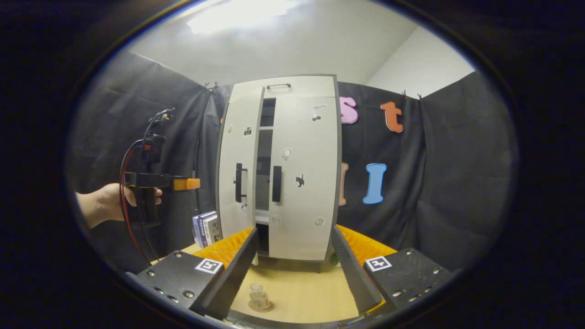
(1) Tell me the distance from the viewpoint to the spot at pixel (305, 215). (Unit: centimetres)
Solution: About 53.3 centimetres.
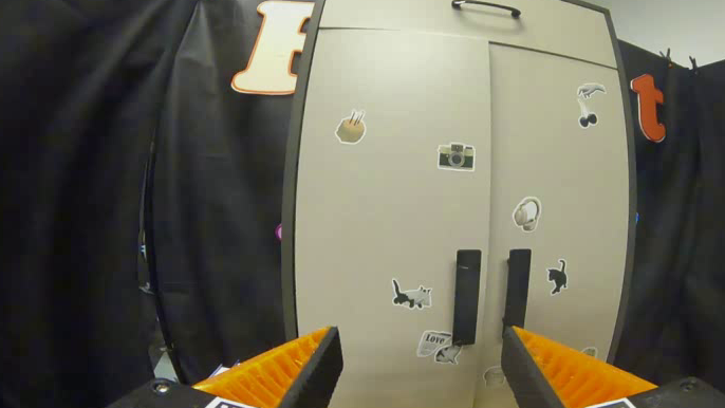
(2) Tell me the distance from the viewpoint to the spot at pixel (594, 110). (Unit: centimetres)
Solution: About 38.8 centimetres.
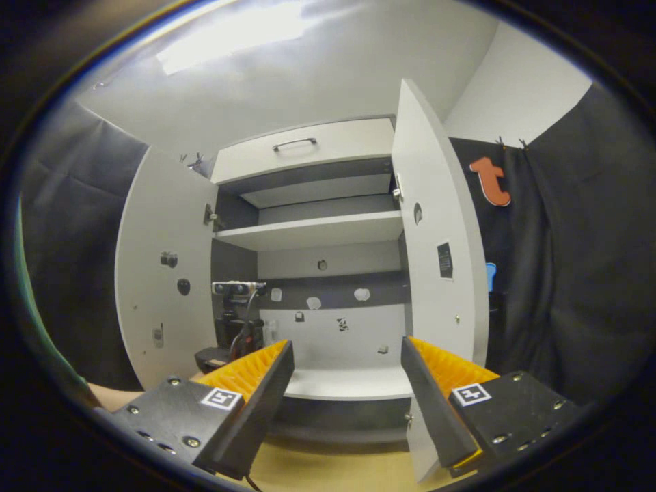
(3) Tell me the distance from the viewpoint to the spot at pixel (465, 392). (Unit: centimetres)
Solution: About 5.7 centimetres.
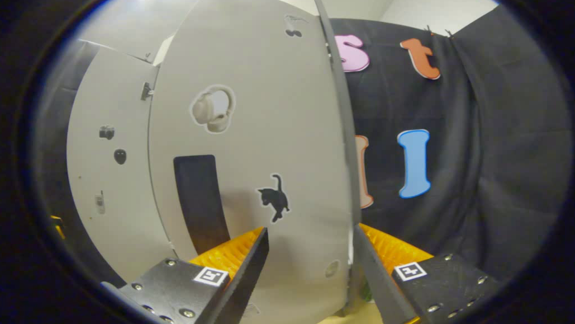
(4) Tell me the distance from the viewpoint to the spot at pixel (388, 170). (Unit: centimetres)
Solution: About 59.4 centimetres.
